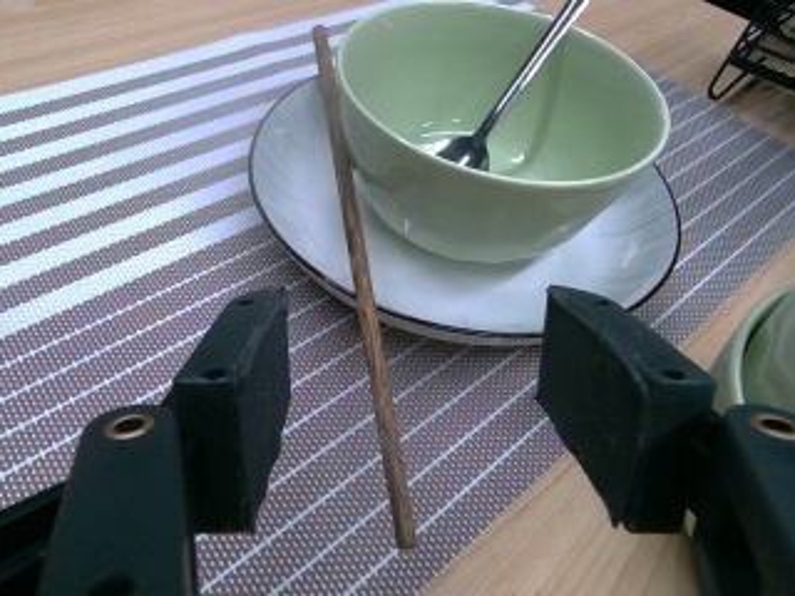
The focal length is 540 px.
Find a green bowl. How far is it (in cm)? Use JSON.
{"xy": [433, 55], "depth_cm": 23.4}
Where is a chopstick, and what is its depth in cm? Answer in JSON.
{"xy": [341, 162], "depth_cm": 20.9}
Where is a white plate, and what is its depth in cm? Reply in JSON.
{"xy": [463, 304], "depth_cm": 21.1}
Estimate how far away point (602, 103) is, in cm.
22.4
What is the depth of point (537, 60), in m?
0.228
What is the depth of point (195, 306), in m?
0.207
